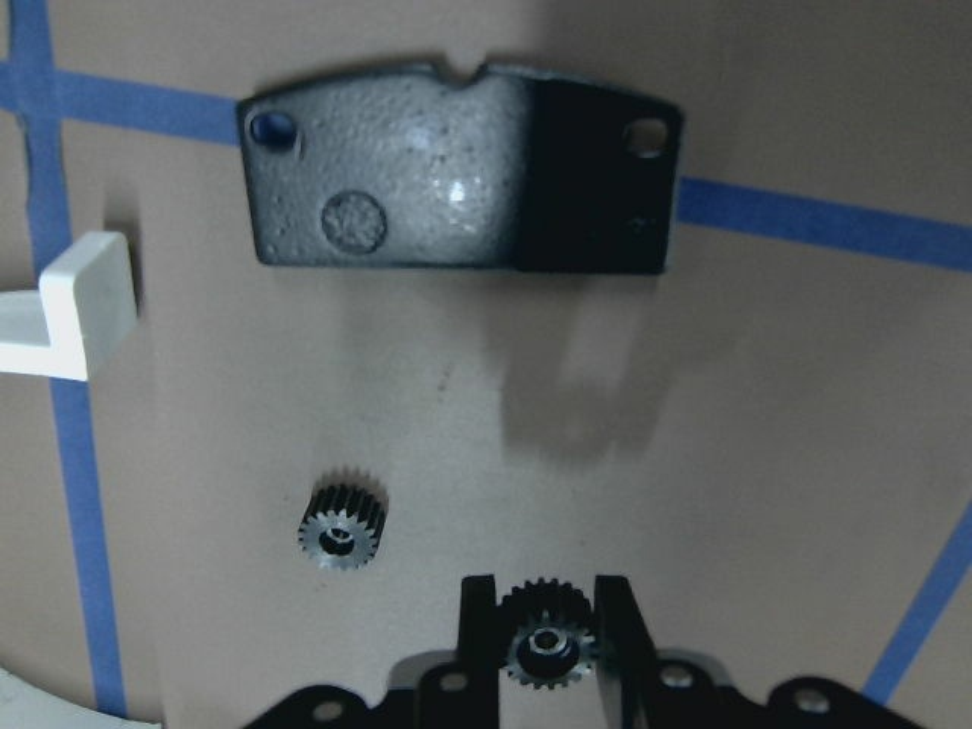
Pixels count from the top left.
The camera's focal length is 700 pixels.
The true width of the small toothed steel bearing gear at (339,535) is 0.021 metres.
